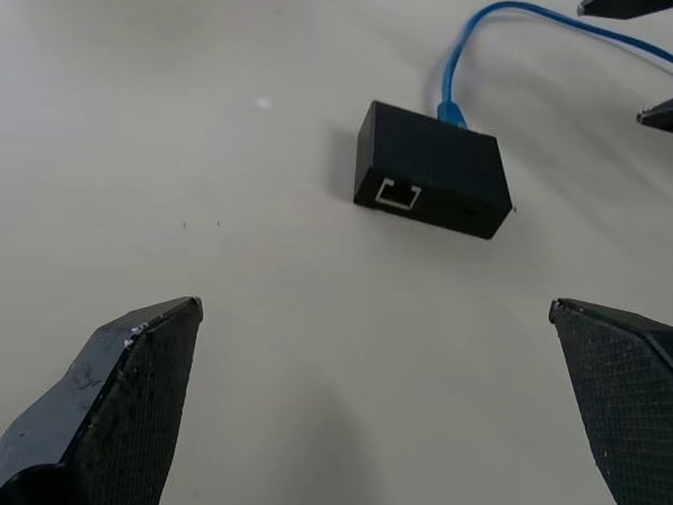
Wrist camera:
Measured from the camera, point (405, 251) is 165 millimeters away.
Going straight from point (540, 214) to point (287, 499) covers 150 millimeters.
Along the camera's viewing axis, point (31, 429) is 60 millimeters out.
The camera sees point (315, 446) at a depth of 110 millimeters.
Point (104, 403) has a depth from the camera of 62 millimeters.
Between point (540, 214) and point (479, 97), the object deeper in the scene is point (479, 97).
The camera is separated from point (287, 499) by 98 millimeters.
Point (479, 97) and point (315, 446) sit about 188 millimeters from each other.
